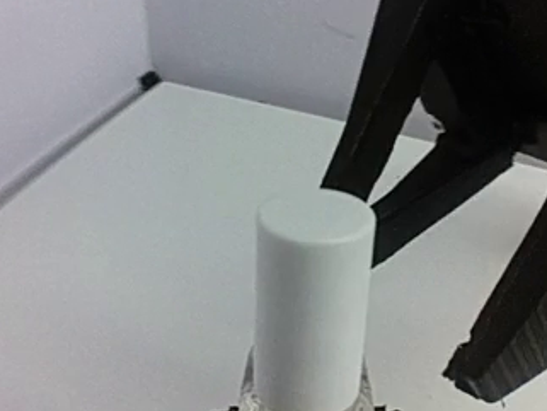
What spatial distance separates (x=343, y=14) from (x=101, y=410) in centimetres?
53.7

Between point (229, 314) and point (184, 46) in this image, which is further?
point (184, 46)

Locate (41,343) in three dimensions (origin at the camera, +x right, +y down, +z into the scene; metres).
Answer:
(-0.197, 0.121, 0.463)

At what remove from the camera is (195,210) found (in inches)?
23.83

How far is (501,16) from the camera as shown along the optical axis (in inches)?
5.17

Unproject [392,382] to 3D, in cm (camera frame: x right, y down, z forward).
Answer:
(9.1, 14.0, 43.6)

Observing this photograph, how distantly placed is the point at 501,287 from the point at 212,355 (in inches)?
15.35

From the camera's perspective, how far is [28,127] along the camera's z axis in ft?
2.198

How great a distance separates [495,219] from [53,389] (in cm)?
46.4

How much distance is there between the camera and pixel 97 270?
0.534 metres

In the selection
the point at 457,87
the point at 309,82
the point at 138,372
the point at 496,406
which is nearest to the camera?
the point at 457,87

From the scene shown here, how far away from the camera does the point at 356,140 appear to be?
134mm

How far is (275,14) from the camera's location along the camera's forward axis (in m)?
0.742

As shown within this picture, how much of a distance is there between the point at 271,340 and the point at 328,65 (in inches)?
27.84

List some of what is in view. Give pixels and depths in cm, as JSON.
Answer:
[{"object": "white cap", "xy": [312, 302], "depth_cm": 7.4}]

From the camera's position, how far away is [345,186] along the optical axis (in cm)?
13.6

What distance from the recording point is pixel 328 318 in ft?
0.245

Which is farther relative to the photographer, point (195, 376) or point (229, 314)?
point (229, 314)
